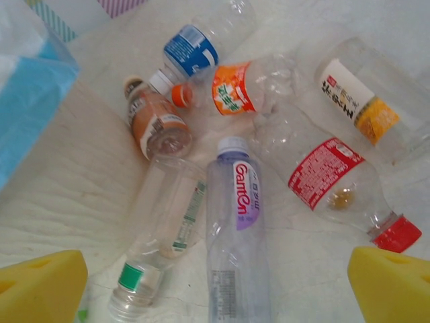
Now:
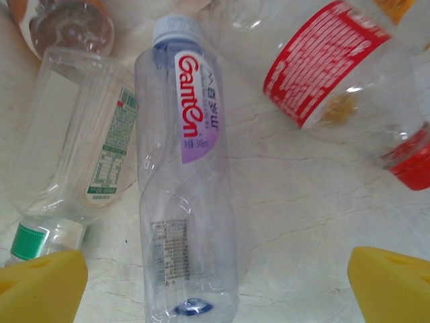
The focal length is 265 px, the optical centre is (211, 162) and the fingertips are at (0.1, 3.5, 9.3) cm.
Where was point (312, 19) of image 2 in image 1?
[314, 150]
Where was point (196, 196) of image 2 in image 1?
[242, 254]
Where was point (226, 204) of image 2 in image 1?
[263, 261]
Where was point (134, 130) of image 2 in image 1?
[203, 206]
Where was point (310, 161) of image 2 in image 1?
[323, 233]
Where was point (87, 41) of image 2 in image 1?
[174, 146]
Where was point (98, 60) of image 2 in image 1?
[183, 162]
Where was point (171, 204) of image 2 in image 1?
[226, 259]
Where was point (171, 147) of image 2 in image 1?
[230, 219]
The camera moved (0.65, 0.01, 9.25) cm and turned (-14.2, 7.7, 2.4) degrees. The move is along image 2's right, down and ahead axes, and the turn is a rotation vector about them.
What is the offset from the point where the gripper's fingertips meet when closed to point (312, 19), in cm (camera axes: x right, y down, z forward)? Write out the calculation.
Match in image 1: (314, 150)
Lens distortion: small
Without the rotation = (314, 150) rotated by (14.2, -7.7, -2.4) degrees = (276, 80)
Disparity in y = 80 - 19 = 61 px
Pixels from centre = 80 - 162 = -82 px
Depth = (focal length × move down - pixels from centre × move ahead) / disparity = (265 × 0.01 - (-82) × 9.25) / 61 = (2.65 - (-758.5)) / 61 = 761.15 / 61 = 12.5 cm
Right of the camera = (x - centre x) × depth / focal length = (312 - 211) × 12.5 / 265 = 4.8 cm
Down from the camera = (y - centre y) × depth / focal length = (19 - 162) × 12.5 / 265 = -6.7 cm
From the fingertips = (right, down, depth) - fingertips = (4.8, -6.7, 12.5) - (0.1, 3.5, 9.3) = (4.7, -10.2, 3.2) cm
Would the fingertips close on that exact spot? no
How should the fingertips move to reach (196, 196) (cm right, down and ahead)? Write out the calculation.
Match in image 1: (242, 254)
Lens distortion: small, but the shift is too small to rely on once the turn is undone
Depth by eye ≈ 14.7 cm
Right of the camera = (x - centre x) × depth / focal length = (196 - 211) × 14.7 / 265 = -0.8 cm
Down from the camera = (y - centre y) × depth / focal length = (196 - 162) × 14.7 / 265 = 1.9 cm
From the fingertips = (right, down, depth) - fingertips = (-0.8, 1.9, 14.7) - (0.1, 3.5, 9.3) = (-0.9, -1.6, 5.4) cm
Would the fingertips close on that exact spot? no
